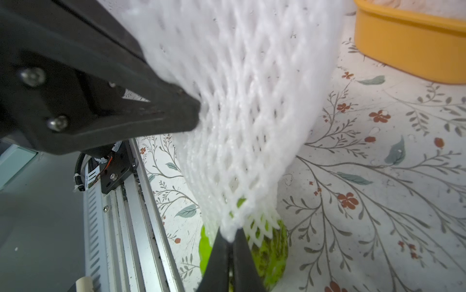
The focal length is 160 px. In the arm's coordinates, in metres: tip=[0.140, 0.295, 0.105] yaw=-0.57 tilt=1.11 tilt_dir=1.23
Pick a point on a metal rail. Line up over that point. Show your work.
Metal rail: at (131, 202)
Where the gripper would land: (269, 247)
Gap right in the image ≈ -0.220 m
Gap up in the image ≈ 0.062 m
Image right, in the arm's axes = (cos(yaw), sin(yaw)) = (cos(-0.57), sin(-0.57)) = (0.842, -0.540)
Image up, in the arm's axes = (-sin(yaw), cos(yaw)) = (0.540, 0.842)
Move = gap right * image right + gap up * image up = -0.220 * (0.842, -0.540) + 0.062 * (0.540, 0.842) = (-0.152, 0.171) m
Goal = tip + move = (0.140, 0.295) + (-0.152, 0.171) = (-0.012, 0.466) m
Distance to move = sqrt((-0.152)^2 + 0.171^2) = 0.229 m
Already lined up (within 0.02 m)? 0.229 >= 0.02, so no
